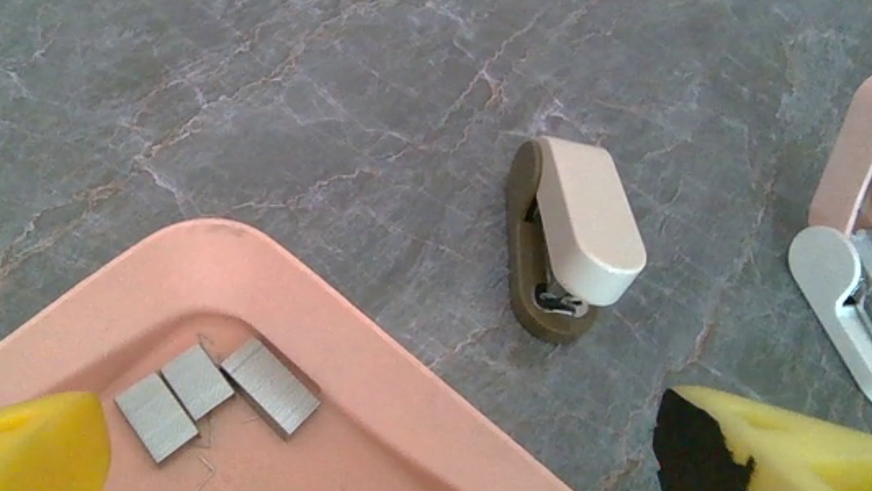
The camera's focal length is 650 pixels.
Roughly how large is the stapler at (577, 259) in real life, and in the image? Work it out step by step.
Physical size ≈ 6.0 cm
Edge pixels: (572, 143), (581, 333)
Size in pixels = √((581 - 572)² + (333 - 143)²) = 190 px
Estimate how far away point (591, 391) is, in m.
0.196
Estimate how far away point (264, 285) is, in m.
0.164
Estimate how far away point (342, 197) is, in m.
0.219
